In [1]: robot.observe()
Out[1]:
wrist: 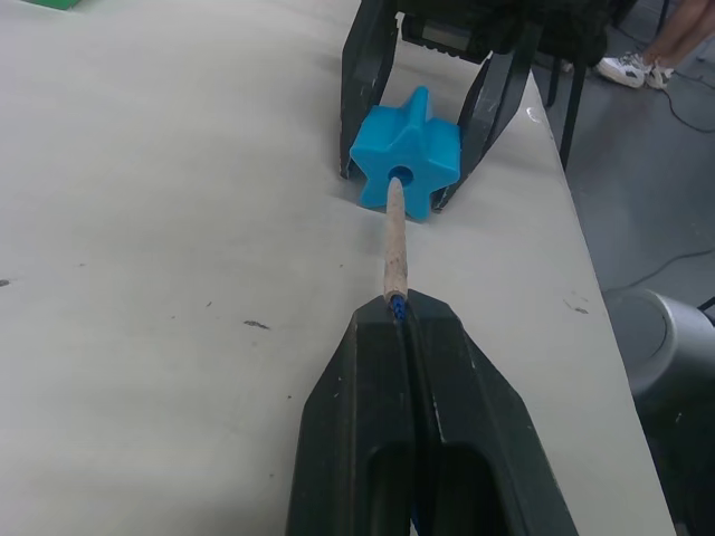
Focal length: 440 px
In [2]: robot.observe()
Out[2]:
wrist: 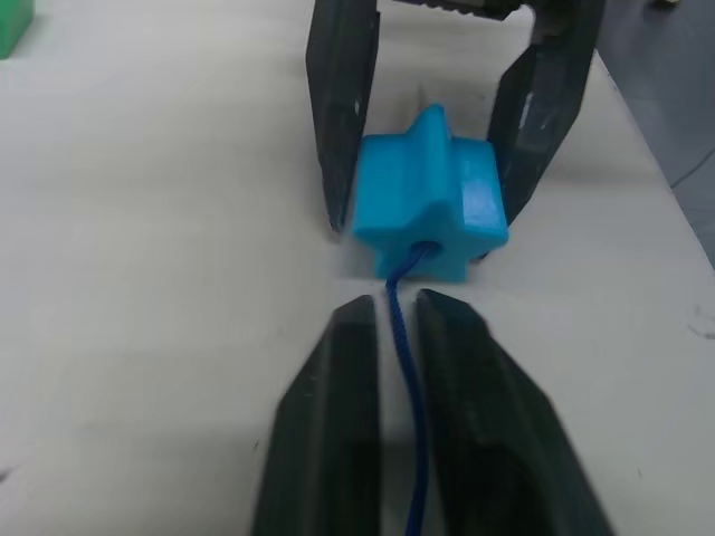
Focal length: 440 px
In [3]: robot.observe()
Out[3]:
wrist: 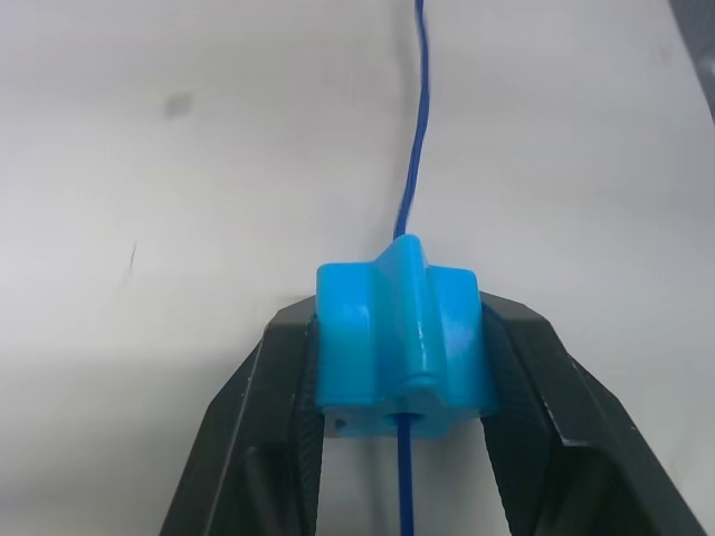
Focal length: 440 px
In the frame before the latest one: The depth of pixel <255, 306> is 10.7 cm.
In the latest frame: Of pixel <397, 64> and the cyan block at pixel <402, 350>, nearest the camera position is the cyan block at pixel <402, 350>.
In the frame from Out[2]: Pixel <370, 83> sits 10.6 cm from the camera.
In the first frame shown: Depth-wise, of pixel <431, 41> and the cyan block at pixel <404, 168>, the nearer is the cyan block at pixel <404, 168>.
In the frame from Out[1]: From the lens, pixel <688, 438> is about 27.1 cm away.
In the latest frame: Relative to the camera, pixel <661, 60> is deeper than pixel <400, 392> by 8.3 cm.
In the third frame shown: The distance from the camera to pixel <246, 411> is 6.2 cm.
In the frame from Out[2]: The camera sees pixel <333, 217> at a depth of 11.0 cm.
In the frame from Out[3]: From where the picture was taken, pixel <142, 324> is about 10.0 cm away.
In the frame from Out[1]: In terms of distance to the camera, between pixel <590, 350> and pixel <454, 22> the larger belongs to pixel <454, 22>.
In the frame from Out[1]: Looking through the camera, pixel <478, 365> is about 6.8 cm away.
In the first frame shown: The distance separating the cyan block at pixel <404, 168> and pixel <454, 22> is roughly 6.7 cm.
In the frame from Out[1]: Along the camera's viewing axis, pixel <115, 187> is 13.2 cm out.
